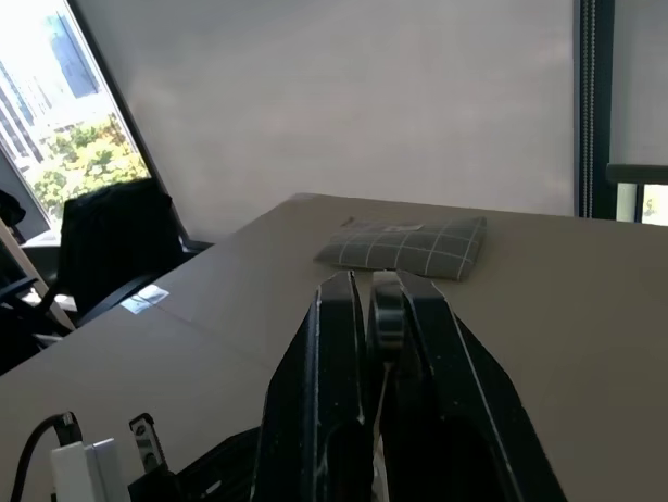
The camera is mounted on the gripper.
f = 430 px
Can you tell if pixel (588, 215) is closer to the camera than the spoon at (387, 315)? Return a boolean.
False
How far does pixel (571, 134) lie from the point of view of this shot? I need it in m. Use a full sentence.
From the lens, pixel (571, 134) is about 0.691 metres away.
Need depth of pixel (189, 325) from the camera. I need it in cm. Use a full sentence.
Pixel (189, 325) lies at roughly 59.1 centimetres from the camera.
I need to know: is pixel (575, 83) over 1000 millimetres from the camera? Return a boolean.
False
